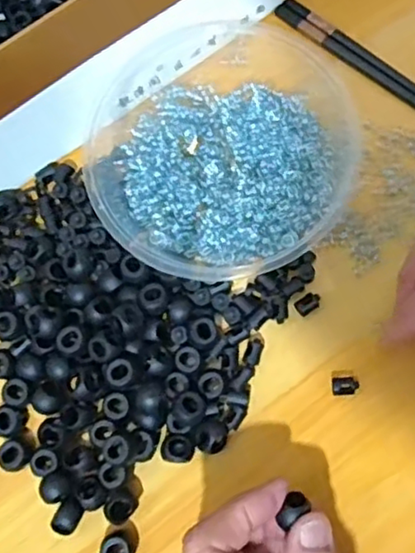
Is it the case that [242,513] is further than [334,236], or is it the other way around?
[334,236]

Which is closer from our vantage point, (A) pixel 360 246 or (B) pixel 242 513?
(B) pixel 242 513

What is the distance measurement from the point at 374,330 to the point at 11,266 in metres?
0.213

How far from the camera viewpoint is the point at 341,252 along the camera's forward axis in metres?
0.362

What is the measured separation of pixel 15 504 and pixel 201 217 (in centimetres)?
19.1

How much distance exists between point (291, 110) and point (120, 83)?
0.349ft

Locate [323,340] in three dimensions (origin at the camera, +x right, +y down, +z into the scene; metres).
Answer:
(0.066, 0.036, 0.356)

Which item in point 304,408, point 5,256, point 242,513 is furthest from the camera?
point 5,256

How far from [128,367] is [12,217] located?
12.0 cm

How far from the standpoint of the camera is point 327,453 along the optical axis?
1.127 feet

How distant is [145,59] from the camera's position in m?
0.382

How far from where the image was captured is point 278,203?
13.57 inches

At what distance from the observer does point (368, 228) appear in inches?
14.26

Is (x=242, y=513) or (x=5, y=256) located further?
(x=5, y=256)

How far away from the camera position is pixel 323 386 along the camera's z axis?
351mm

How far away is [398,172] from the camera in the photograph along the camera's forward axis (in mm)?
367

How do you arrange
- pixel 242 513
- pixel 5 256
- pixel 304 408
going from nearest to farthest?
pixel 242 513 → pixel 304 408 → pixel 5 256

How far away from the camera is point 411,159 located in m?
0.367

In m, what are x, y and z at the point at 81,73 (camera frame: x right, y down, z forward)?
(-0.073, -0.120, 0.375)

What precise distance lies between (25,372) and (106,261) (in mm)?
74

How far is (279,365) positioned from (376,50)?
0.681 ft

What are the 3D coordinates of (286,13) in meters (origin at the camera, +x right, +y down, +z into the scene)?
(0.051, -0.171, 0.396)

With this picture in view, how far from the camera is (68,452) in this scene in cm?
35.3
